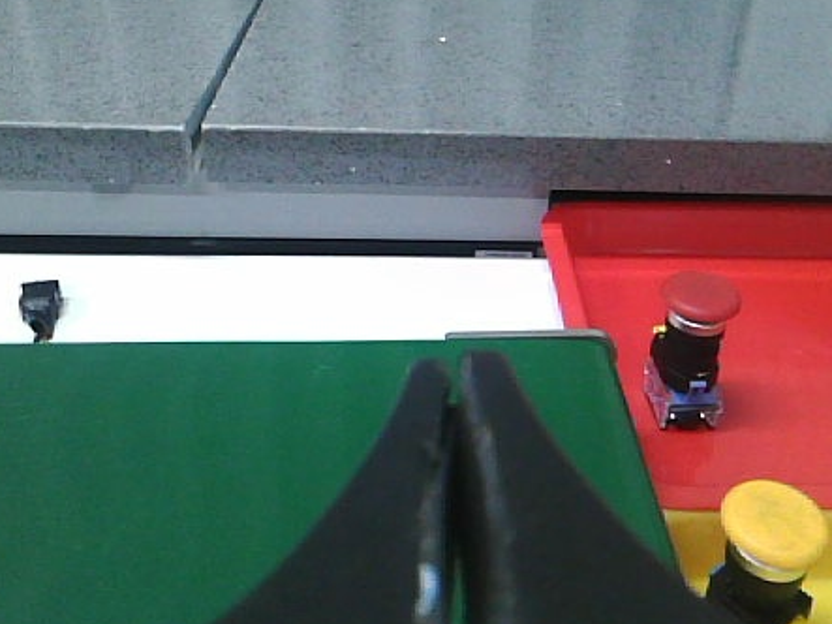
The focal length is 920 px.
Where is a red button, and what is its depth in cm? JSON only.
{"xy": [695, 296], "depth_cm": 45.5}
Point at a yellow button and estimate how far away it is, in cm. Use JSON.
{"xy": [776, 525], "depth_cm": 33.4}
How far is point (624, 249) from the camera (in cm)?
61.6
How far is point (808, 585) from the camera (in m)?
0.400
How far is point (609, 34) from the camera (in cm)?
73.5
